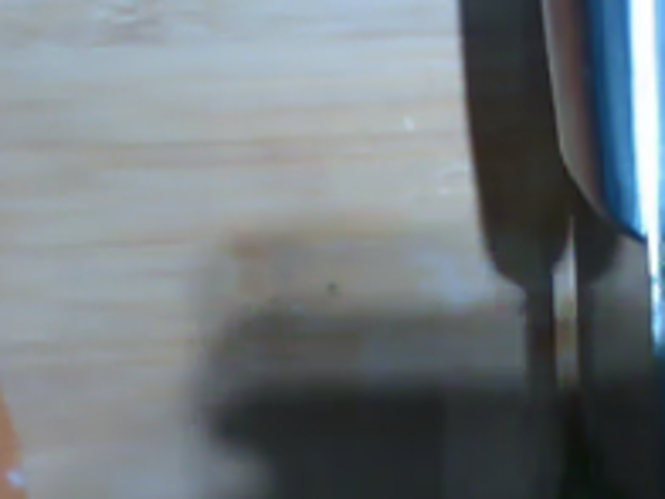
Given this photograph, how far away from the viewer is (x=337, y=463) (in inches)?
11.66

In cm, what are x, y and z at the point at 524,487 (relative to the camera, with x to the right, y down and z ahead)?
(3.7, 4.6, 29.5)

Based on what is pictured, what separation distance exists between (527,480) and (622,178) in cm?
13.0

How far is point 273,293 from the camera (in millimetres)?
294

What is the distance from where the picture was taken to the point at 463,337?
29.4cm

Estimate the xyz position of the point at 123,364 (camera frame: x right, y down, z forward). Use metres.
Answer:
(-0.040, 0.022, 0.296)

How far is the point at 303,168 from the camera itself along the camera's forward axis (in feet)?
0.961

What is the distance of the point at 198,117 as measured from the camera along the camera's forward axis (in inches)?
11.54

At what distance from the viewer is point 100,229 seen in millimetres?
295

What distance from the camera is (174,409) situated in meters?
0.296

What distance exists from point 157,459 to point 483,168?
0.084 m

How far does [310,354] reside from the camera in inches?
11.62

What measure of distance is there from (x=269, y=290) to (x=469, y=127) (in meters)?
0.049

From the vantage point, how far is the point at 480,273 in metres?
0.293

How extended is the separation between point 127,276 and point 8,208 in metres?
0.026

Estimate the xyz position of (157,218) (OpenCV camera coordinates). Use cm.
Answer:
(-3.3, -0.6, 29.4)

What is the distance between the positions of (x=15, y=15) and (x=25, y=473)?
0.288 ft
